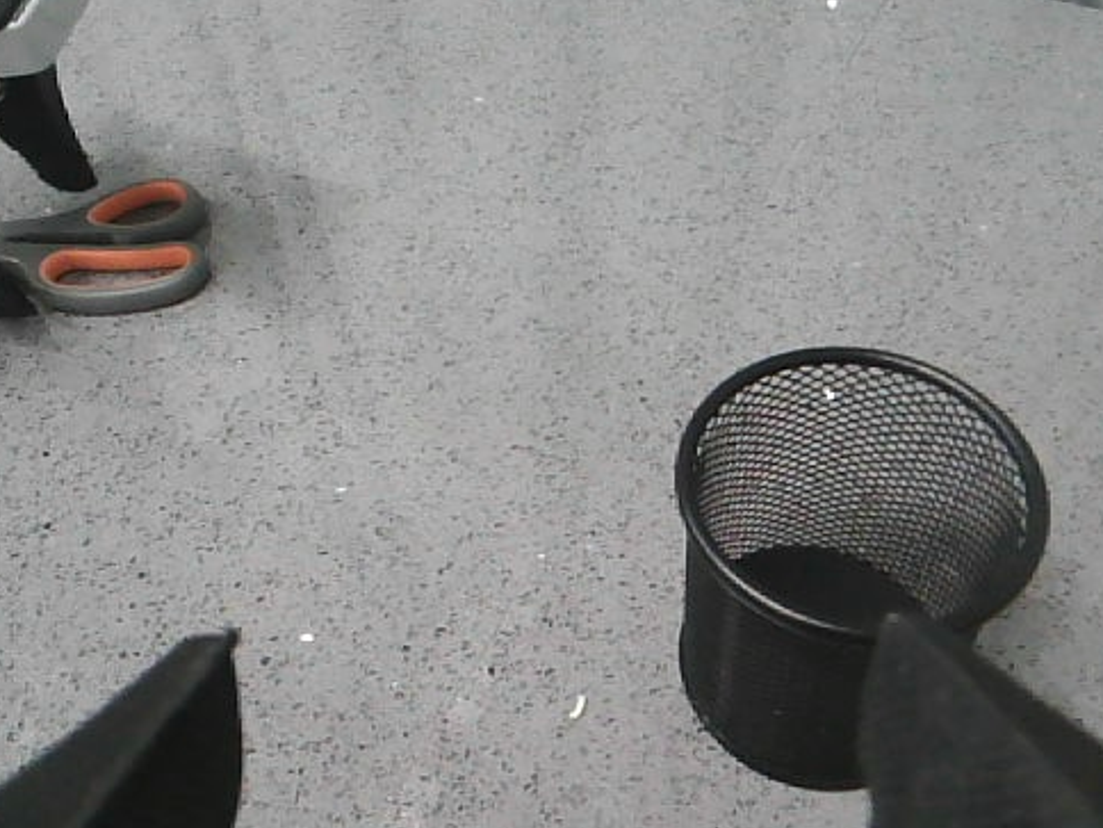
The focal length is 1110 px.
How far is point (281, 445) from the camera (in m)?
0.412
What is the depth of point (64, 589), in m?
0.374
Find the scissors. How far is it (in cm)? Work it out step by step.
Pixel: (137, 231)
Endpoints: (24, 283), (203, 229)
Size in pixels = sqrt((203 - 24)^2 + (283 - 229)^2) = 187 px
Physical size ≈ 7.6 cm
Distance from the camera = focal length * physical size / size in pixels = 1110 * 7.6 / 187 = 45.1 cm
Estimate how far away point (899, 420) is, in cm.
30.8
